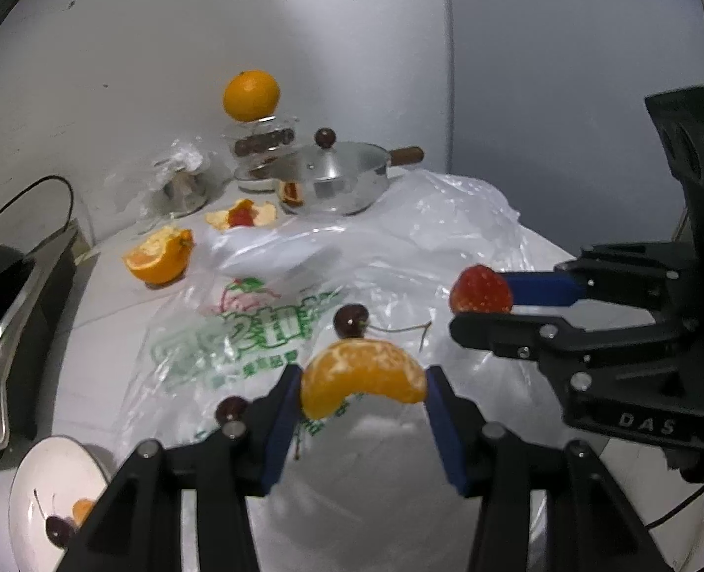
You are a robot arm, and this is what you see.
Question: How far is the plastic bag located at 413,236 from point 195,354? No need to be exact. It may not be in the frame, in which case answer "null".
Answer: Close to 19 cm.

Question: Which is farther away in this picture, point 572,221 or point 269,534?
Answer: Probably point 572,221.

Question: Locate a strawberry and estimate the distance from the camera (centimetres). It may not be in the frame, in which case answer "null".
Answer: 482,290, 13 cm

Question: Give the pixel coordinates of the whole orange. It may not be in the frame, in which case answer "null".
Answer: 251,96

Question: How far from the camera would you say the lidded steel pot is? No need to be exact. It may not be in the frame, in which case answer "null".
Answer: I'd estimate 35 cm.

